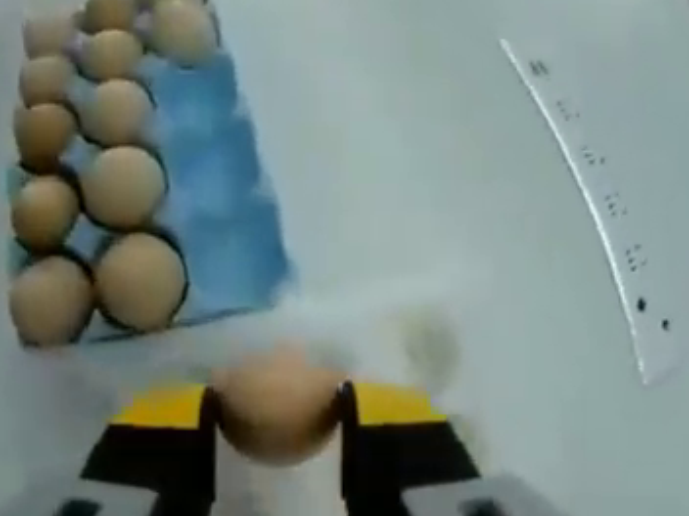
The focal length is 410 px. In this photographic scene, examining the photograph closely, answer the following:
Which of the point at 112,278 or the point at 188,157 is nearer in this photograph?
the point at 112,278

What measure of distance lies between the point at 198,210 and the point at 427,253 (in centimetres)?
12.3

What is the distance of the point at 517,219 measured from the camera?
0.787 ft

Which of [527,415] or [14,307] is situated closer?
[14,307]

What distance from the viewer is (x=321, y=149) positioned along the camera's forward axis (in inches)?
9.24

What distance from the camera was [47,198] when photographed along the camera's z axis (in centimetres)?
15.5

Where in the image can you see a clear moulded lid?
[427, 341]

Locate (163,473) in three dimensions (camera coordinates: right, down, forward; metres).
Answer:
(-0.033, 0.045, 0.068)

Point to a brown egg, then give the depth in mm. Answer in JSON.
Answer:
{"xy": [278, 399], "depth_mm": 102}

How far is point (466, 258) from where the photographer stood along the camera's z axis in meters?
0.227

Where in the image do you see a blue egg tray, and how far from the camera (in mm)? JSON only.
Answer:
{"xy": [229, 186], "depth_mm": 195}

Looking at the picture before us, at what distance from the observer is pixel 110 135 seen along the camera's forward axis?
0.570ft

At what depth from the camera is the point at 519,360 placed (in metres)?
0.213

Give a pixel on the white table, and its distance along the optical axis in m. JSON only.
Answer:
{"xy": [431, 43], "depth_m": 0.277}

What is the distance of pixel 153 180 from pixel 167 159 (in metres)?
0.019

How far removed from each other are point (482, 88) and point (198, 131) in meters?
0.200

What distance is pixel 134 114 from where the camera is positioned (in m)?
0.177

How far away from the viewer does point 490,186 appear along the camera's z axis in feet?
0.800

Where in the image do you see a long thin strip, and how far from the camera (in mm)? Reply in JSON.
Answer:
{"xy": [601, 223], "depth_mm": 250}

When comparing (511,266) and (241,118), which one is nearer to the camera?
(241,118)

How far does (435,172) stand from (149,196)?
162 millimetres

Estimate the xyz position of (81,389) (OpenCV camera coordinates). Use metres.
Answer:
(-0.114, 0.065, 0.152)
